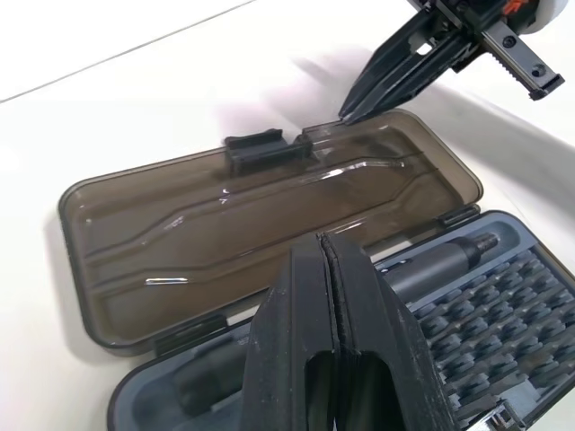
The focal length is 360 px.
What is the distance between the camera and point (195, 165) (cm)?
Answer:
20
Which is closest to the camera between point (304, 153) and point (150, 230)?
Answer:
point (150, 230)
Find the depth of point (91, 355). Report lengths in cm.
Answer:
13
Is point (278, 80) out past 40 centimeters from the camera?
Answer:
no
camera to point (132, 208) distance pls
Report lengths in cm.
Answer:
18
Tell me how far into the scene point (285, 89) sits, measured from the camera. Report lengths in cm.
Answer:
25
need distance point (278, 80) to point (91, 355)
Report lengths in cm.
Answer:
20
